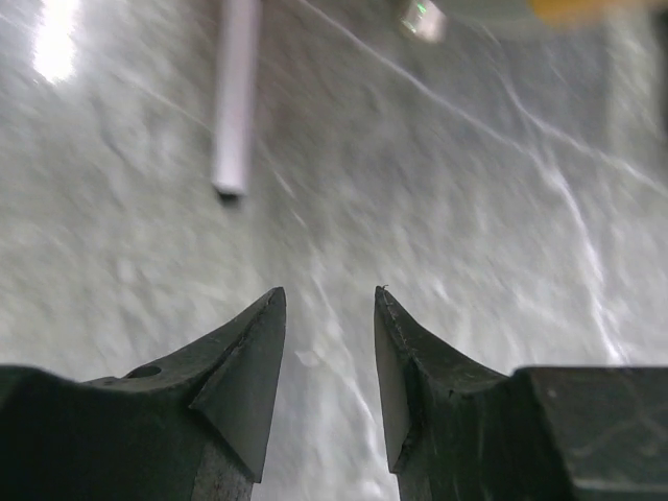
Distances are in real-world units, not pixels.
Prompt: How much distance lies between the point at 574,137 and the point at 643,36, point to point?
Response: ~8.7 centimeters

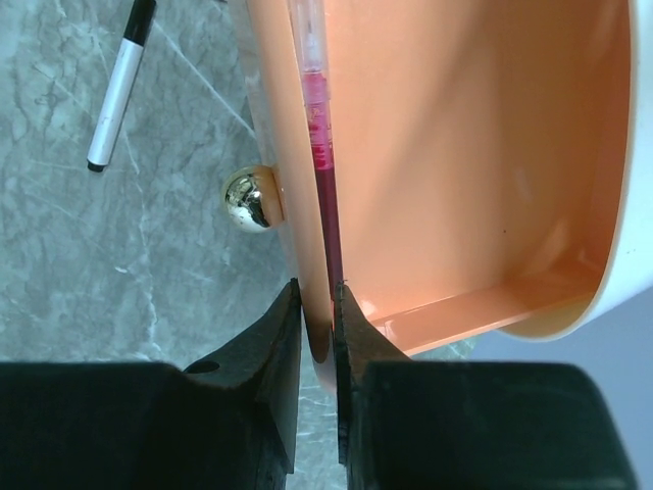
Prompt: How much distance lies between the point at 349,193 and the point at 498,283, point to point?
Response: ~11.0 centimeters

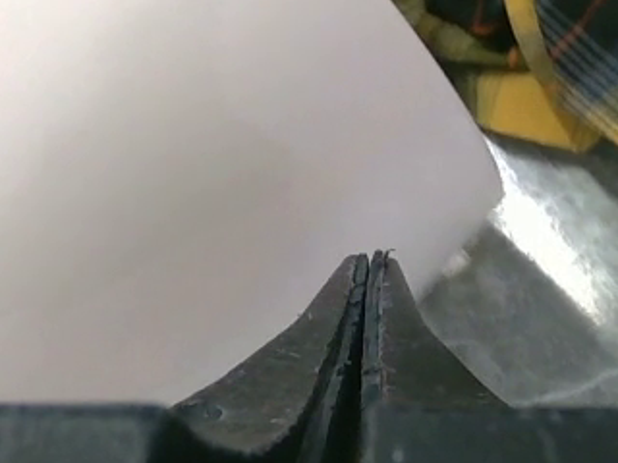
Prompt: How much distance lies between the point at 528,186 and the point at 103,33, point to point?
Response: ~22.6 centimeters

